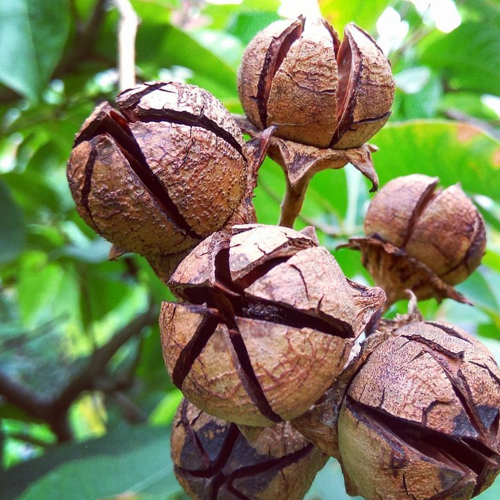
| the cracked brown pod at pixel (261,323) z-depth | 0.11 meters. |
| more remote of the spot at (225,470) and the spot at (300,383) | The spot at (225,470). |
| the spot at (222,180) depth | 0.12 meters. |
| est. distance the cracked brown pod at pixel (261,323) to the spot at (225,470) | 0.04 meters. |
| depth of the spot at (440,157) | 0.19 meters. |
